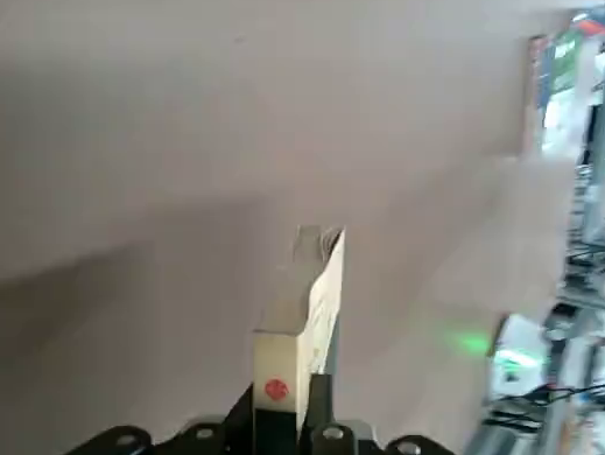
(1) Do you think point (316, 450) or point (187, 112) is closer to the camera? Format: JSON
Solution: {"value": "point (316, 450)"}
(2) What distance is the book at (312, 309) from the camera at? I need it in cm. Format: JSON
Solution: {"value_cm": 12.2}
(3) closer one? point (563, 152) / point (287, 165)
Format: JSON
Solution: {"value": "point (287, 165)"}
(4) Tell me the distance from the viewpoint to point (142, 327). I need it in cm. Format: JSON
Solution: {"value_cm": 31.8}
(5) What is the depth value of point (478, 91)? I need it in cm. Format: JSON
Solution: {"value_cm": 70.7}
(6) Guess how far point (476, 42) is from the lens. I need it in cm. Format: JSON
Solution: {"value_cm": 66.5}
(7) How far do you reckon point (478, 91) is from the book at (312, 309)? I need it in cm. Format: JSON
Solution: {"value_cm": 68.6}
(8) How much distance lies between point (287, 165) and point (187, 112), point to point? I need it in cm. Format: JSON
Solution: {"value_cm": 11.1}
